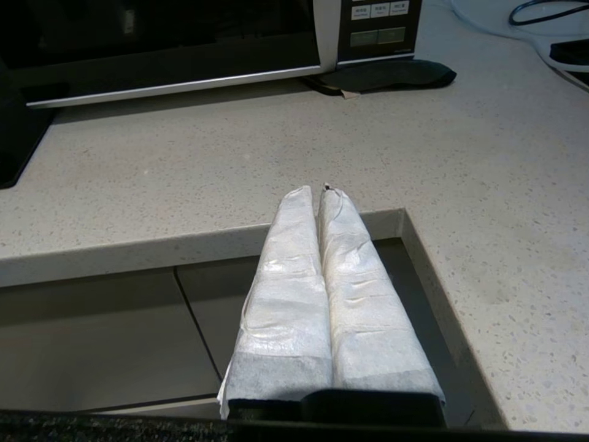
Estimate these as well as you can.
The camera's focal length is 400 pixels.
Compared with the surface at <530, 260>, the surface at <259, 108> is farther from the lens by 176 millimetres.
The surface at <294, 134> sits 442 millimetres from the camera.
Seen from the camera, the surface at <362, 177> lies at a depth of 383 millimetres.
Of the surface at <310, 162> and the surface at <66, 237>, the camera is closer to the surface at <66, 237>.
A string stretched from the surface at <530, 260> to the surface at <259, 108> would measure 330 millimetres.
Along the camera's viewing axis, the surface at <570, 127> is 421 millimetres out.
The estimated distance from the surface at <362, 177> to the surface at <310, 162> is 57 millimetres.
